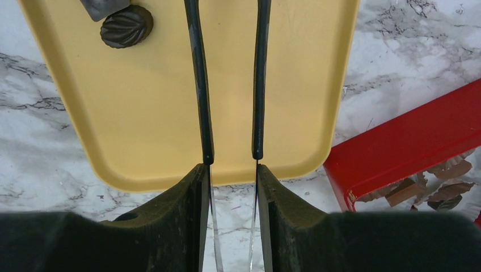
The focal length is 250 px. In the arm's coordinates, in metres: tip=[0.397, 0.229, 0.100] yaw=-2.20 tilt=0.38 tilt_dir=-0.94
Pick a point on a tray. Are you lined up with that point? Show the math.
Tray: at (126, 87)
Spot straight below the gripper: (225, 115)
Gap right in the picture ≈ -0.078 m
Gap up in the picture ≈ 0.030 m
Picture right, in the arm's axes = (cos(yaw), sin(yaw)) = (cos(-2.20), sin(-2.20)) = (-0.589, -0.808)
Picture up, in the arm's axes = (-sin(yaw), cos(yaw)) = (0.808, -0.589)
Move = gap right * picture right + gap up * picture up = -0.078 * (-0.589, -0.808) + 0.030 * (0.808, -0.589) = (0.070, 0.045) m
New position = tip + move = (0.397, 0.229) + (0.070, 0.045) = (0.467, 0.274) m
Distance to move = sqrt(0.070^2 + 0.045^2) = 0.083 m
Lined up (within 0.02 m)? 0.083 >= 0.02, so no
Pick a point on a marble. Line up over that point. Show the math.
Marble: at (414, 59)
Spot straight below the gripper: (225, 115)
Gap right in the picture ≈ 0.168 m
Gap up in the picture ≈ 0.043 m
Picture right, in the arm's axes = (cos(yaw), sin(yaw)) = (cos(-2.20), sin(-2.20)) = (-0.589, -0.808)
Picture up, in the arm's axes = (-sin(yaw), cos(yaw)) = (0.808, -0.589)
Move = gap right * picture right + gap up * picture up = 0.168 * (-0.589, -0.808) + 0.043 * (0.808, -0.589) = (-0.064, -0.161) m
New position = tip + move = (0.397, 0.229) + (-0.064, -0.161) = (0.333, 0.068) m
Distance to move = sqrt((-0.064)^2 + (-0.161)^2) = 0.173 m
Lined up already (within 0.02 m)? 0.173 >= 0.02, so no
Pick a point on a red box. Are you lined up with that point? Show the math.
Red box: at (433, 133)
Spot straight below the gripper: (225, 115)
Gap right in the picture ≈ 0.178 m
Gap up in the picture ≈ -0.013 m
Picture right, in the arm's axes = (cos(yaw), sin(yaw)) = (cos(-2.20), sin(-2.20)) = (-0.589, -0.808)
Picture up, in the arm's axes = (-sin(yaw), cos(yaw)) = (0.808, -0.589)
Move = gap right * picture right + gap up * picture up = 0.178 * (-0.589, -0.808) + (-0.013) * (0.808, -0.589) = (-0.115, -0.136) m
New position = tip + move = (0.397, 0.229) + (-0.115, -0.136) = (0.282, 0.093) m
Distance to move = sqrt((-0.115)^2 + (-0.136)^2) = 0.178 m
Lined up (within 0.02 m)? 0.178 >= 0.02, so no
